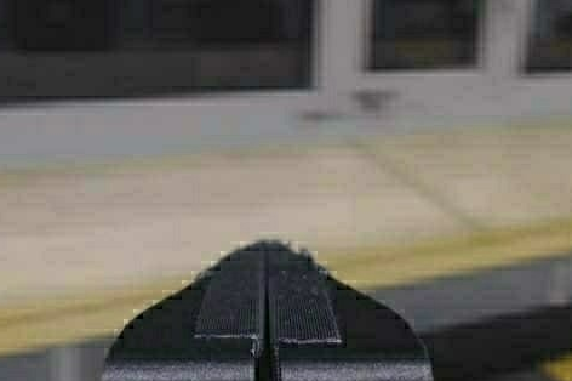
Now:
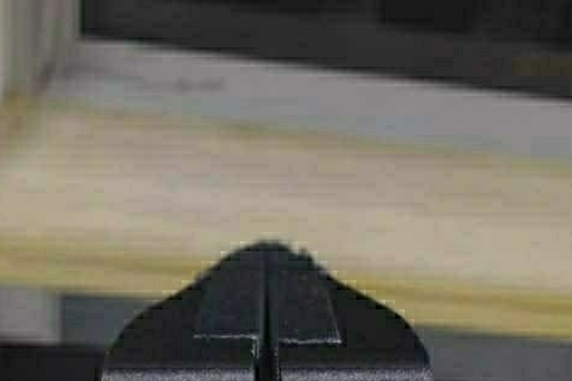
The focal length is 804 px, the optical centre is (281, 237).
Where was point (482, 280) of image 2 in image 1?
[109, 284]
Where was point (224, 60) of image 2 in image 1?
out of view
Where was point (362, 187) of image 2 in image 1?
out of view
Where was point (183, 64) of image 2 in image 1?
out of view
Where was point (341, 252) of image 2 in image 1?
out of view
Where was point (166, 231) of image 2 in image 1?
out of view
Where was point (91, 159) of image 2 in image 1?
out of view
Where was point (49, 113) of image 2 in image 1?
out of view
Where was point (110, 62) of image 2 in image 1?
out of view
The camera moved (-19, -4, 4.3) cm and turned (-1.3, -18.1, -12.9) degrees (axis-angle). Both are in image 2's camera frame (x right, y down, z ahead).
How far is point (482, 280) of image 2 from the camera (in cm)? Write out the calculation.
Same point in image 1: (109, 284)
Lens distortion: small
Without the rotation = (109, 284) rotated by (1.3, 18.1, 12.9) degrees = (360, 255)
Shift in x = 360 − 482 = -122 px
Pixels from centre = 360 − 281 = 79 px
Depth = (focal length × move right − pixels from centre × move ahead) ÷ shift = (804 × (-19) − 79 × 4.3) ÷ (-122) = (-15276 − 339.7) ÷ (-122) = -15615.7 ÷ (-122) = 128.0 cm
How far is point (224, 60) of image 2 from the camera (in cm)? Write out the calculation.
Same point in image 1: out of view, so can't triangulate
Estimated depth ≈ 159.3 cm
